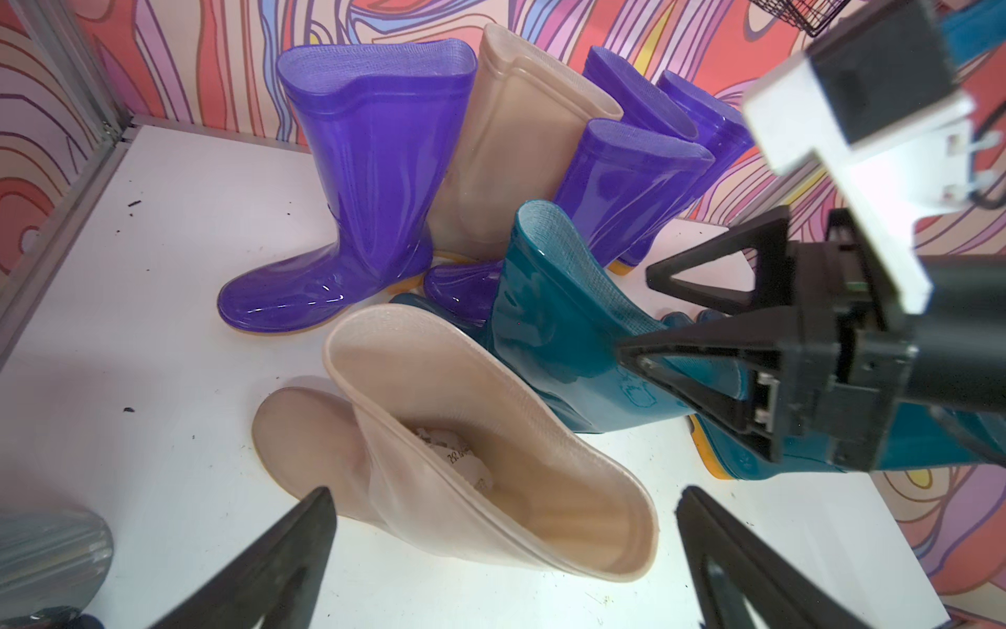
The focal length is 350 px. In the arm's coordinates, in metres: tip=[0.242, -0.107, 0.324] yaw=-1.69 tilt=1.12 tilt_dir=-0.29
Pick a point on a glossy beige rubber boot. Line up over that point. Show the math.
Glossy beige rubber boot: at (564, 514)
Where the gripper would land: (393, 558)
Gap right in the image ~ 0.080 m
Gap up in the image ~ 0.015 m
Image right, in the arm's axes = (cos(yaw), sin(yaw)) = (cos(-1.69), sin(-1.69)) = (-0.119, -0.993)
Image up, in the arm's axes = (-sin(yaw), cos(yaw)) = (0.993, -0.119)
Move = gap right * image right + gap up * image up = 0.080 * (-0.119, -0.993) + 0.015 * (0.993, -0.119) = (0.005, -0.081) m
Goal = tip + move = (0.242, -0.107) + (0.005, -0.081) = (0.247, -0.188) m
Distance to move = sqrt(0.005**2 + (-0.081)**2) = 0.081 m
Lined up already (within 0.02 m)? 0.081 >= 0.02, so no
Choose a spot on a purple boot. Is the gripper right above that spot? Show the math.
Purple boot: at (379, 99)
Where the gripper would land: (393, 558)
Gap right in the image ~ -0.080 m
Gap up in the image ~ 0.249 m
Image right, in the arm's axes = (cos(yaw), sin(yaw)) = (cos(-1.69), sin(-1.69)) = (-0.119, -0.993)
Image up, in the arm's axes = (-sin(yaw), cos(yaw)) = (0.993, -0.119)
Move = gap right * image right + gap up * image up = -0.080 * (-0.119, -0.993) + 0.249 * (0.993, -0.119) = (0.257, 0.050) m
Goal = tip + move = (0.242, -0.107) + (0.257, 0.050) = (0.499, -0.057) m
Distance to move = sqrt(0.257**2 + 0.050**2) = 0.262 m
Lined up (within 0.02 m)? 0.262 >= 0.02, so no
